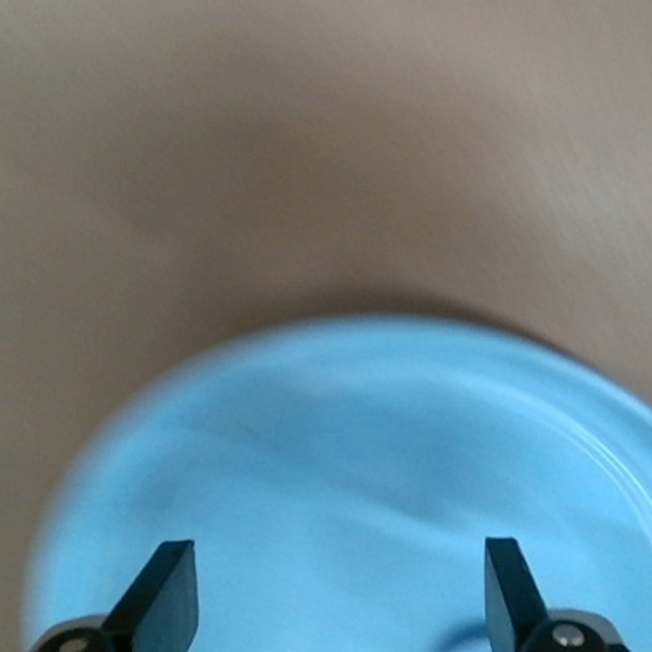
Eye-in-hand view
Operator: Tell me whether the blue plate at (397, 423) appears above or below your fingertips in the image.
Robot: above
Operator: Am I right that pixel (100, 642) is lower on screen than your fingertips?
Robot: yes
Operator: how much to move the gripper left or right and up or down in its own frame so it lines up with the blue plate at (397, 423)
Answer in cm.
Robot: 1.5 right, 3.1 up
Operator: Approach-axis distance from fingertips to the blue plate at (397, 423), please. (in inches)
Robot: 0.7
